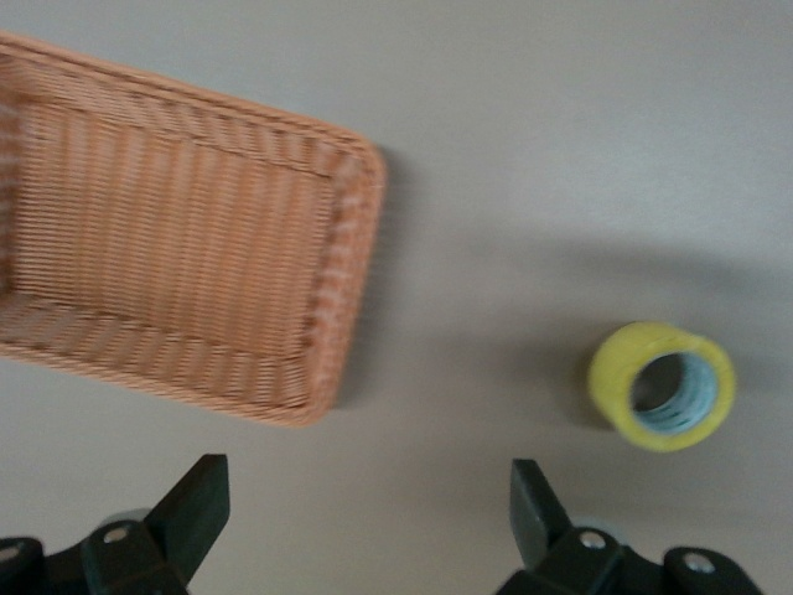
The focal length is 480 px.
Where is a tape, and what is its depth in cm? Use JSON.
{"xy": [682, 422], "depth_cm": 43.9}
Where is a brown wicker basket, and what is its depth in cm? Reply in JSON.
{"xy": [188, 226], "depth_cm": 42.2}
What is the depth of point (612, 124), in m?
0.415
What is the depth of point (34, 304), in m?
0.428
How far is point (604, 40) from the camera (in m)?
0.401
